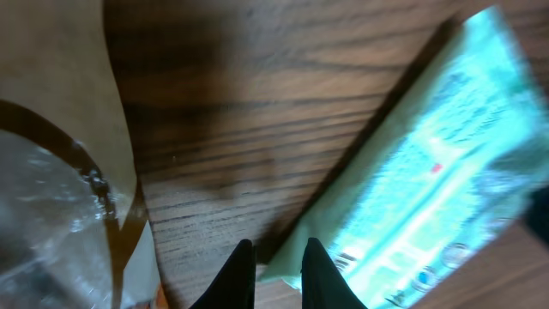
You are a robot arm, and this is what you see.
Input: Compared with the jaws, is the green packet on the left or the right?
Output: The answer is right.
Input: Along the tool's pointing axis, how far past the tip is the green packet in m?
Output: 0.026 m in the pointing direction.
